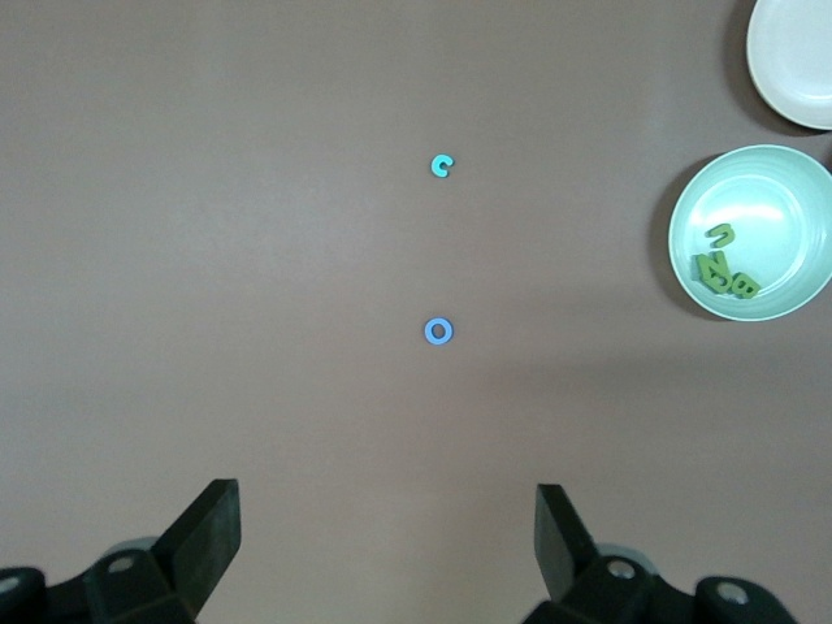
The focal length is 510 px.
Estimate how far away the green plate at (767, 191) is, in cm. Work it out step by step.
Physical size ~ 19.6 cm
Edges: (750, 147), (750, 320)
Apparent size = 320 - 147 = 173 px
Distance = focal length * physical size / apparent size = 510 * 19.6 / 173 = 57.8 cm
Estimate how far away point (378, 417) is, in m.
0.638
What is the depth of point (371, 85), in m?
0.586
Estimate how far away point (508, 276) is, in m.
0.609
